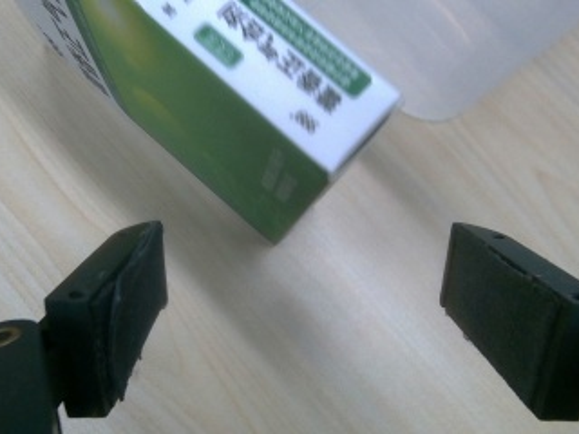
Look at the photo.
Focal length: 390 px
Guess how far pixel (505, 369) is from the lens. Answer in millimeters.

About 81 millimeters

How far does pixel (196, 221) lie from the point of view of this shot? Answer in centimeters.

About 16.7 centimeters

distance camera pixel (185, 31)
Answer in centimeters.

About 8.1 centimeters

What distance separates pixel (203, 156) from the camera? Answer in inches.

About 5.4 inches

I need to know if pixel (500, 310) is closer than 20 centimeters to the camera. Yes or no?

Yes

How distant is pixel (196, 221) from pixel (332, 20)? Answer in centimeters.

About 12.7 centimeters

